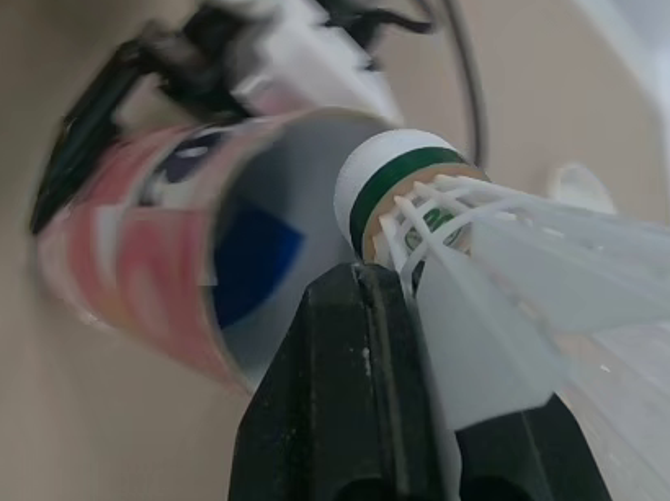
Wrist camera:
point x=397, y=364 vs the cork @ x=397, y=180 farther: the cork @ x=397, y=180
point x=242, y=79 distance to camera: 8.5 inches
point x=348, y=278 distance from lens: 3.1 inches
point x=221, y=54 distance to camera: 8.7 inches
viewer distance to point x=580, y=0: 30.6 inches
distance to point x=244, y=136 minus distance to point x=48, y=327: -3.9 inches
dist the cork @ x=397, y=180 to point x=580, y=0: 31.3 inches
